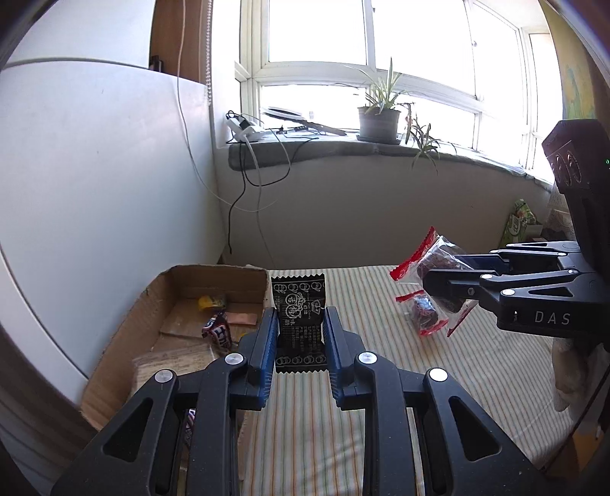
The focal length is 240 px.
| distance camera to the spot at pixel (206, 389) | 6.1 cm. |
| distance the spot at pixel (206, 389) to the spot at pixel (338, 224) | 68.2 cm. |
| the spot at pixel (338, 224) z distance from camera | 71.3 cm. |
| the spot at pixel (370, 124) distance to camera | 62.2 cm. |
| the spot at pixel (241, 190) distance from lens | 65.6 cm. |
